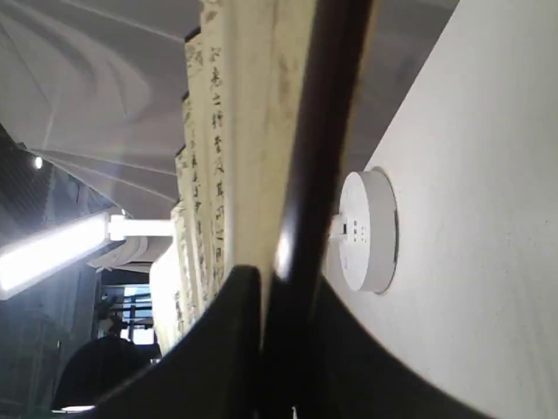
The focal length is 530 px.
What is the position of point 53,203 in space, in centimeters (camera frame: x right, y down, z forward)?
(-242.1, -6.2, 567.1)

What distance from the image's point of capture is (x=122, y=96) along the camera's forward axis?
5.690 feet

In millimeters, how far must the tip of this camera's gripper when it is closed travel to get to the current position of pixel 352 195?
512

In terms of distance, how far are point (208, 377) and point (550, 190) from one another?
29.3cm

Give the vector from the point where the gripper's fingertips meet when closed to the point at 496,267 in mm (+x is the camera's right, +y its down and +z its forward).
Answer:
(152, 17, 250)

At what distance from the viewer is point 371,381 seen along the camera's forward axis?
7.1 centimetres

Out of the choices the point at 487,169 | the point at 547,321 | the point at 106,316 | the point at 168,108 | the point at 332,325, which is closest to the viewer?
the point at 332,325

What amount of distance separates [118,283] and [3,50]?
4681 millimetres

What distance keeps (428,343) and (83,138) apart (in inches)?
70.41

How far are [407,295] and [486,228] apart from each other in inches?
6.87

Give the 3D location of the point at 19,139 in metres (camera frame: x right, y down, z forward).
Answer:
(-0.992, -0.266, 2.011)

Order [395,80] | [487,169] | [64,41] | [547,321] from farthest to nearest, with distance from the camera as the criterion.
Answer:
1. [64,41]
2. [395,80]
3. [487,169]
4. [547,321]

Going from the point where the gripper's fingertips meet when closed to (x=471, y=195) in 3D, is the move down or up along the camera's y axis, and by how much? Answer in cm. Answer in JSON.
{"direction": "up", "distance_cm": 3.4}

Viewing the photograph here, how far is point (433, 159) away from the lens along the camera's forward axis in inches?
18.44

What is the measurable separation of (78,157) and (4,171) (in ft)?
9.315

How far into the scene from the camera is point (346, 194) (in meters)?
0.652

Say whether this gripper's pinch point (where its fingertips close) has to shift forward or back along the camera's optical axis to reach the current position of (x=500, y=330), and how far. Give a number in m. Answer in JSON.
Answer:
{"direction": "forward", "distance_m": 0.249}

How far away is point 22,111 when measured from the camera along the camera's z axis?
1827 mm

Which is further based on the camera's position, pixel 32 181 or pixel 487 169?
pixel 32 181

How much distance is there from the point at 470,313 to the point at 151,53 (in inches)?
52.74

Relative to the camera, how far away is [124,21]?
1398mm

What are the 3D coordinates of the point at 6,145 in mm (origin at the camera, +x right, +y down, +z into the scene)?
(-2311, -541, 4459)

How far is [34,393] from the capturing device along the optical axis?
528.6 cm

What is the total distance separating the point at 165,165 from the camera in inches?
86.64

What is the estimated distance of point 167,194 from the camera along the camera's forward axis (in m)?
2.460

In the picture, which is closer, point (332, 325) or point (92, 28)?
point (332, 325)

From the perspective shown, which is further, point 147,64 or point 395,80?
point 147,64
